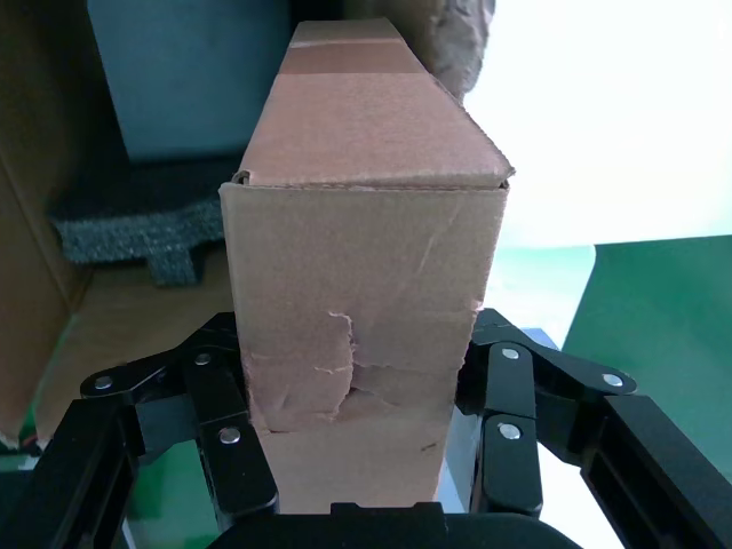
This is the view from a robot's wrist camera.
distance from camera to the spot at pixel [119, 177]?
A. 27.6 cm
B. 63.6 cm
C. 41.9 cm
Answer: C
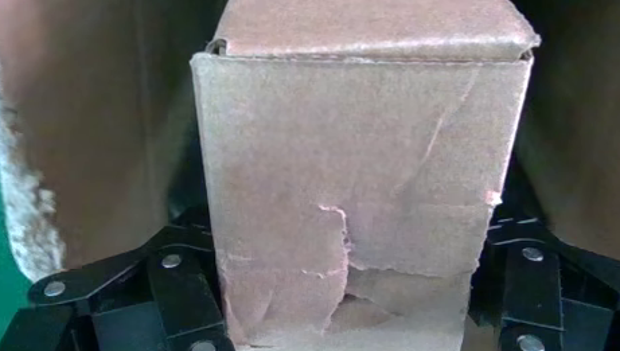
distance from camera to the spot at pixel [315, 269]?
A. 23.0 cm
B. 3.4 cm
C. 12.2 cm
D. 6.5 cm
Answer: C
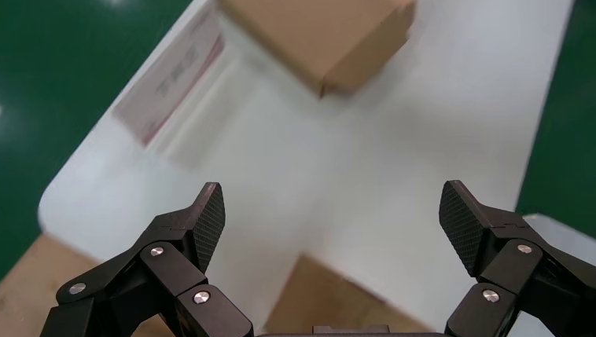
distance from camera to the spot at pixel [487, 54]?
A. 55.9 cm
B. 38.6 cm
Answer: A
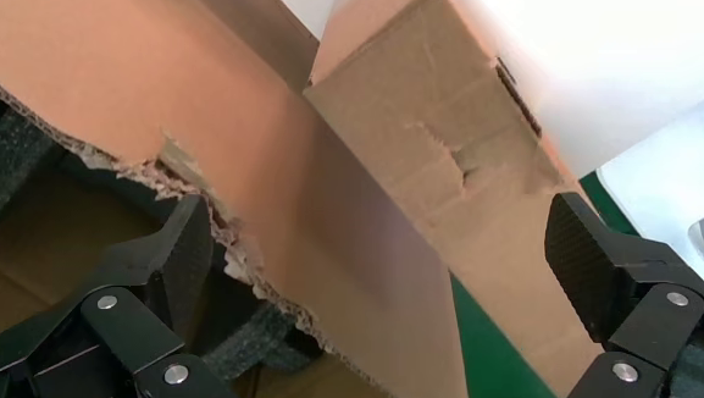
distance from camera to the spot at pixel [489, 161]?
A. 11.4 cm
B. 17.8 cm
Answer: B
